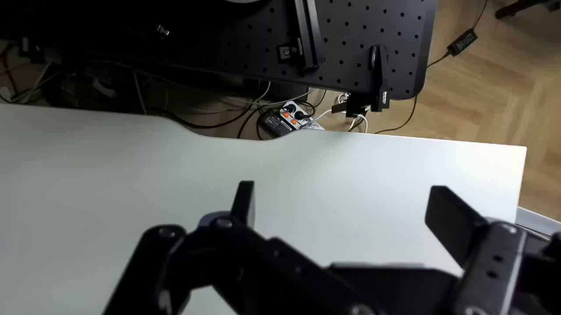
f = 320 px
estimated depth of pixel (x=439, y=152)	67.0 centimeters
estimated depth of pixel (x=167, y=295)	8.3 centimeters
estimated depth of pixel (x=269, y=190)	62.7 centimeters
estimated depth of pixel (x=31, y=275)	58.1 centimeters
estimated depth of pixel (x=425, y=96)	158.9 centimeters
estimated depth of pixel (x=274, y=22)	52.9 centimeters
